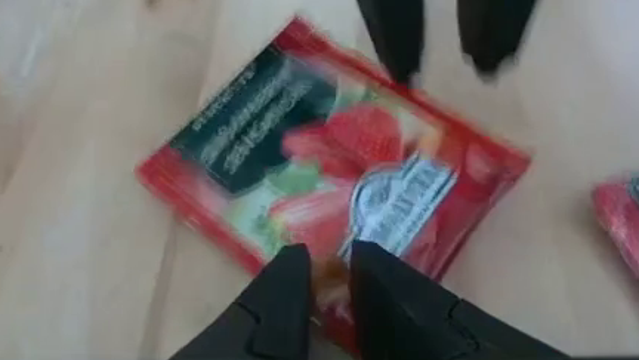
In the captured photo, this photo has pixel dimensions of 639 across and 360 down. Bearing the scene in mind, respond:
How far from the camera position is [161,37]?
138 millimetres

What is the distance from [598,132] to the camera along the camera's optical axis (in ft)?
0.385

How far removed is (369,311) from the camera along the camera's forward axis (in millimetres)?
89

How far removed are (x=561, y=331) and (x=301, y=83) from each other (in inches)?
3.11

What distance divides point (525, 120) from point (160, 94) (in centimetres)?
9.2

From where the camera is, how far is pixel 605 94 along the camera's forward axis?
0.124m

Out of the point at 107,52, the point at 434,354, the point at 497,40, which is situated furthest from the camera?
the point at 107,52

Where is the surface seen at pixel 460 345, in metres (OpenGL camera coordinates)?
(0.018, -0.021, -0.062)

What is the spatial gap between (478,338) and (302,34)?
9.3 centimetres

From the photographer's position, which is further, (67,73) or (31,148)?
(67,73)

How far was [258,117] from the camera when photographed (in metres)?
0.118

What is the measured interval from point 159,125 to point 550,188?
0.091 m

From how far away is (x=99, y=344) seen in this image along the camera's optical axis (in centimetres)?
8.7

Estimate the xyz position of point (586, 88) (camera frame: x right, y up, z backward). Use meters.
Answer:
(0.067, 0.023, -0.125)

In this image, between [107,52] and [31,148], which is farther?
[107,52]

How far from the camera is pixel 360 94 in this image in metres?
0.123

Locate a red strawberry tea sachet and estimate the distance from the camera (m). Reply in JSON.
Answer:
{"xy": [306, 153], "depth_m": 0.114}

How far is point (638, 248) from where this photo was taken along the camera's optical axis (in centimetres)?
9.9
